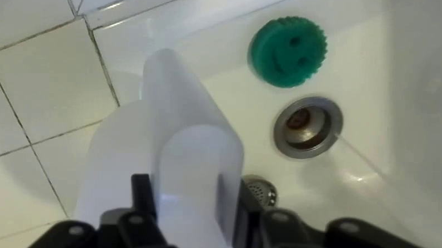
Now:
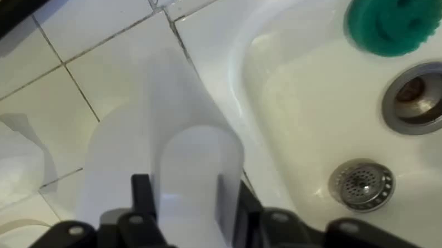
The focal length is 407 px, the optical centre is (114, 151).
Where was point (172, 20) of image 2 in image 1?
[91, 28]
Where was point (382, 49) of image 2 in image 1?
[276, 80]
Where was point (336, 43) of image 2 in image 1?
[239, 69]
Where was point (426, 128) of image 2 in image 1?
[307, 153]
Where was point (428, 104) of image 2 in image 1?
[311, 133]
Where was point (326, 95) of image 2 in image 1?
[228, 115]
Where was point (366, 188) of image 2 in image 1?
hidden
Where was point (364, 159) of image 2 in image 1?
[254, 175]
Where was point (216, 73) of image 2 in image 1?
[126, 83]
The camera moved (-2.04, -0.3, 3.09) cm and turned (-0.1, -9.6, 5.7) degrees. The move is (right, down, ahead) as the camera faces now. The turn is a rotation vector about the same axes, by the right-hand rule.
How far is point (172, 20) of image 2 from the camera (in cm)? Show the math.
In image 1: (91, 28)
Lens distortion: small
With the camera's turn undone = (91, 28) rotated by (0.1, 9.6, -5.7) degrees = (147, 26)
Shift in x = 147 - 172 = -25 px
Pixels from centre = 147 - 114 = 33 px
Depth = (focal length * move right - pixels from centre * move ahead) / shift = (407 * (-2.04) - 33 * 3.09) / (-25) = (-830.28 - 101.97) / (-25) = -932.25 / (-25) = 37.3 cm
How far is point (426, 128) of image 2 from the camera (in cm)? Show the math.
In image 1: (307, 153)
Lens distortion: small
With the camera's turn undone = (307, 153) rotated by (0.1, 9.6, -5.7) degrees = (398, 128)
Shift in x = 398 - 426 = -28 px
Pixels from centre = 398 - 114 = 284 px
Depth = (focal length * move right - pixels from centre * move ahead) / shift = (407 * (-2.04) - 284 * 3.09) / (-28) = (-830.28 - 877.56) / (-28) = -1707.84 / (-28) = 61.0 cm
